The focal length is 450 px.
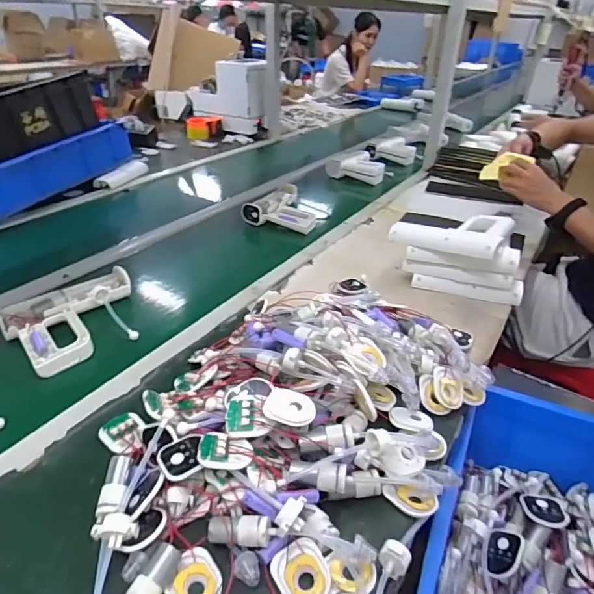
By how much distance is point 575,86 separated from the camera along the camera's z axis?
1974 millimetres

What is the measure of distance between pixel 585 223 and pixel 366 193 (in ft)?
2.07

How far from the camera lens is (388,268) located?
98.3 centimetres

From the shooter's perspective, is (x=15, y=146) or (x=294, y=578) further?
(x=15, y=146)

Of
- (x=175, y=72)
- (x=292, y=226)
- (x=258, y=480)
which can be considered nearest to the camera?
(x=258, y=480)

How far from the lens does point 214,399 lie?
1.793 feet

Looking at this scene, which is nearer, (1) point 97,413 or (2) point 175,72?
(1) point 97,413

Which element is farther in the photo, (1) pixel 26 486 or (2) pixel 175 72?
(2) pixel 175 72

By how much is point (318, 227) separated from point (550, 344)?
64.8cm

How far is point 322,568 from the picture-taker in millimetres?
427

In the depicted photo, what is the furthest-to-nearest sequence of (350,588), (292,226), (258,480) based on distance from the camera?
(292,226) → (258,480) → (350,588)

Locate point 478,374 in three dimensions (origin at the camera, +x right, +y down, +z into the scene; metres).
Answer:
(0.255, 0.108, 0.632)

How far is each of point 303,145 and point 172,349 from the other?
1.65 m

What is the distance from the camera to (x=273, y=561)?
44.1cm

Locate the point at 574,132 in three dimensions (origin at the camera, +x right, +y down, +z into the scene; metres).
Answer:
(0.744, -0.440, 1.207)

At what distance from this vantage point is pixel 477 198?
1.28 meters

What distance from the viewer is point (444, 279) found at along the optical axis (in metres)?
0.88

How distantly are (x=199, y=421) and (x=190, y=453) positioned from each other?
47mm

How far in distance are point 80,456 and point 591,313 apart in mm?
1096

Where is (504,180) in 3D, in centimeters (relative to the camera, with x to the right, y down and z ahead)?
(47.8, -26.7, 103.6)

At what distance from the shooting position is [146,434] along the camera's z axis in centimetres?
53.3

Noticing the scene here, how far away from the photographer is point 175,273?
3.981 feet

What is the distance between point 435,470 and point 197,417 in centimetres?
29.4
